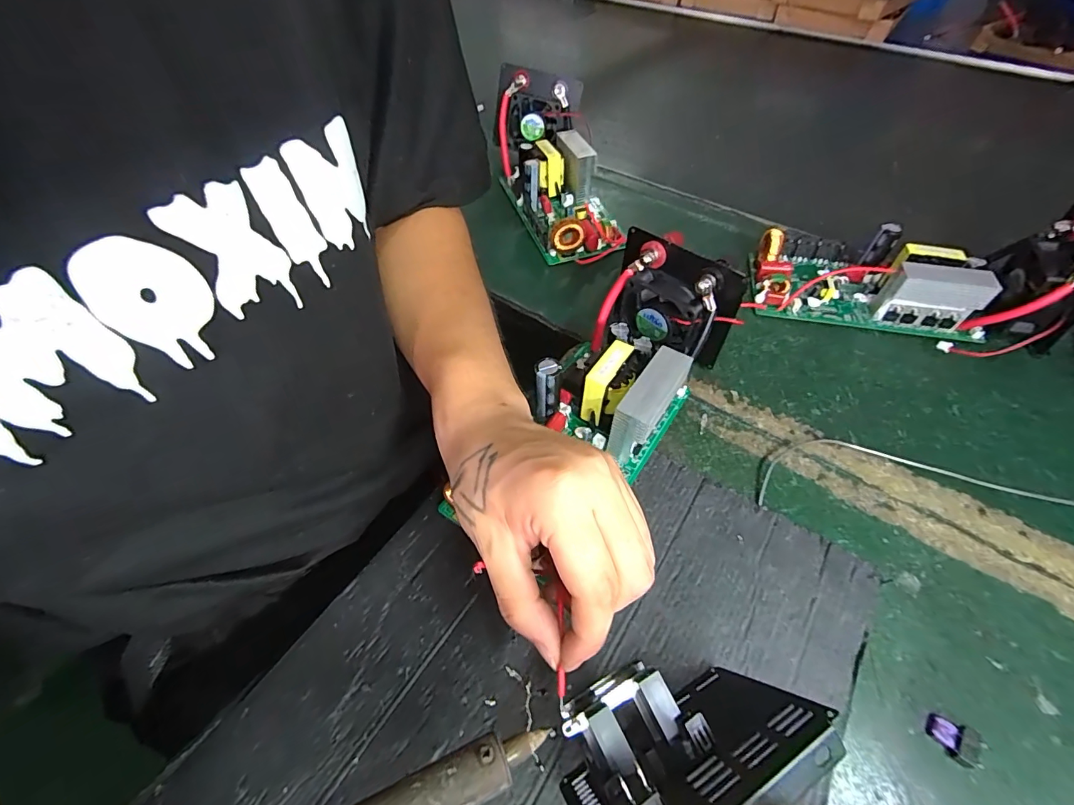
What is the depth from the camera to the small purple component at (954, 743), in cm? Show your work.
Edge pixels: (924, 726), (981, 754)
Real span across the view ≈ 3.1 cm
Apparent span = √((981 − 924)² + (754 − 726)²) = 64 px
Focal length ≈ 460 px
Depth = focal length × real span / apparent span = 460 × 3.1 / 64 = 22.3 cm
